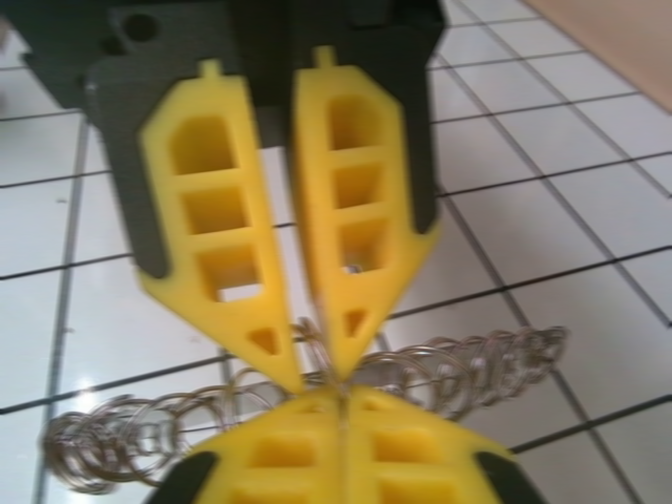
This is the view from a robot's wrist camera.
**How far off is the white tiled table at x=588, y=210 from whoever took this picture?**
14.0 inches

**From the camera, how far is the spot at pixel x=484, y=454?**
2.4 inches

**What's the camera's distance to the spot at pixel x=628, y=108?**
18.0 inches

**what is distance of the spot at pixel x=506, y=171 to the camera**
15.1 inches

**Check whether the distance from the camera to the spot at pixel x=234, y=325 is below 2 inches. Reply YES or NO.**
NO

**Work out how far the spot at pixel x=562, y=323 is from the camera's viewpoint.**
11.2 inches

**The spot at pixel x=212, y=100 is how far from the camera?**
2.9 inches

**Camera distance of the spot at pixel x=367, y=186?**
3.4 inches

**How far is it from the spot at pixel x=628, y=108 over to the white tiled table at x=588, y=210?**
7.6 inches

